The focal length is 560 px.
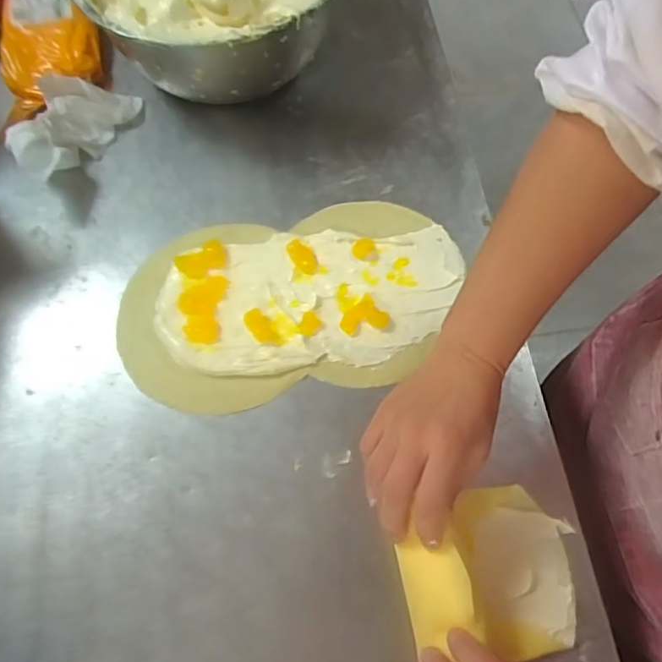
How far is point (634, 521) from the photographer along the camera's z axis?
442 mm

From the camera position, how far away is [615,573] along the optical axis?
0.472m

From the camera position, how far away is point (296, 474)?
1.393 feet

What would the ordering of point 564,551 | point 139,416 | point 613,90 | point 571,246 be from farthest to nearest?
point 139,416, point 564,551, point 571,246, point 613,90

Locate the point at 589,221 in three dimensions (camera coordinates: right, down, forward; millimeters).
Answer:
(160, -67, 345)

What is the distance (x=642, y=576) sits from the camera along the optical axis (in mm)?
437

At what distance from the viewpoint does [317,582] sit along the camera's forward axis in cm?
39.5

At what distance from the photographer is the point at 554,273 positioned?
361 mm

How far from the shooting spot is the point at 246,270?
489mm

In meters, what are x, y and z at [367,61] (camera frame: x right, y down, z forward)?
(0.039, -0.292, 0.603)

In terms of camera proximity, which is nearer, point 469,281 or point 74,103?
point 469,281

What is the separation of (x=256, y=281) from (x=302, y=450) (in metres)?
0.152

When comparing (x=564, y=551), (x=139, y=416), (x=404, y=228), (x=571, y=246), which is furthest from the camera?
(x=404, y=228)

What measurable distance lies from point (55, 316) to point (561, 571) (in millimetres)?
446

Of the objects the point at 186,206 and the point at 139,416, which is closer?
the point at 139,416

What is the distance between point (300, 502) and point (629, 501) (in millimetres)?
262

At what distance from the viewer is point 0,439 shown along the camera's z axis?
1.423ft

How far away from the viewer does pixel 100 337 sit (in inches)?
18.55

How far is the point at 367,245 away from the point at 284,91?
0.200 m

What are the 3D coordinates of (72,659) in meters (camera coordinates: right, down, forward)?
(-0.175, 0.222, 0.374)

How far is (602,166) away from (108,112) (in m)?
0.451

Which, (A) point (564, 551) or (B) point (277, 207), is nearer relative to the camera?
(A) point (564, 551)

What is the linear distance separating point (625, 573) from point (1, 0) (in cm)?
81.3
